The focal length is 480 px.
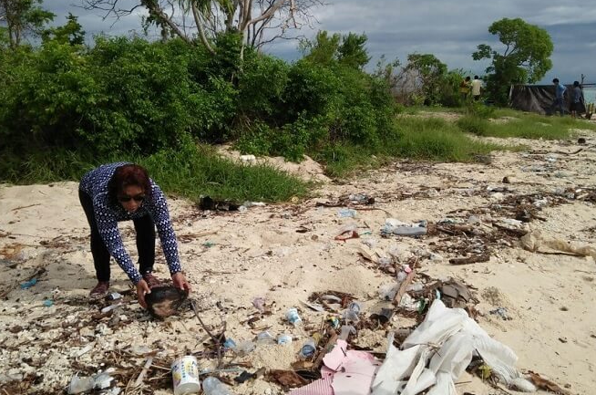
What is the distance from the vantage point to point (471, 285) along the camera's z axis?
3.57 meters

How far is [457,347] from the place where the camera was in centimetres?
250

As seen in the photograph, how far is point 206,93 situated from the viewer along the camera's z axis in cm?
780

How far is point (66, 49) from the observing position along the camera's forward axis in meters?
6.47

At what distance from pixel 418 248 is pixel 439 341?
176 cm

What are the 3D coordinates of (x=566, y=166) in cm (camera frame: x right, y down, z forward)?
(468, -54, 845)

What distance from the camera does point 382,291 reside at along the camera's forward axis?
11.4ft

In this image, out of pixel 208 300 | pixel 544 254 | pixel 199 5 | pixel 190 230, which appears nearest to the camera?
pixel 208 300

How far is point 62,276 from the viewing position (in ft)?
12.4

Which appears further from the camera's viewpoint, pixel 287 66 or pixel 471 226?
pixel 287 66

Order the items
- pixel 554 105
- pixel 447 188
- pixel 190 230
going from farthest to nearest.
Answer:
pixel 554 105
pixel 447 188
pixel 190 230

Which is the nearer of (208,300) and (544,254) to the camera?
(208,300)

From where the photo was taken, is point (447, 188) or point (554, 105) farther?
point (554, 105)

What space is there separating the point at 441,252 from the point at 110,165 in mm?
2815

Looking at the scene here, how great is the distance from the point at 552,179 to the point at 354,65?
8667 millimetres

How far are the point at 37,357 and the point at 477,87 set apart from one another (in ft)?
55.6

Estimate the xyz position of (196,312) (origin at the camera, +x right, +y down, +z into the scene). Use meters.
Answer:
(-0.66, 0.74, 3.12)

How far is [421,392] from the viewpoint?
2.35 metres

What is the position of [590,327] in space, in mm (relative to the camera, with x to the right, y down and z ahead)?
(1862, 828, 3079)

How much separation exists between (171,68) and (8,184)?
2.65 meters

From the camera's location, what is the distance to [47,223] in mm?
5130

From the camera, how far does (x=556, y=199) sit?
6.00m

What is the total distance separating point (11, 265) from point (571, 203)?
598 centimetres
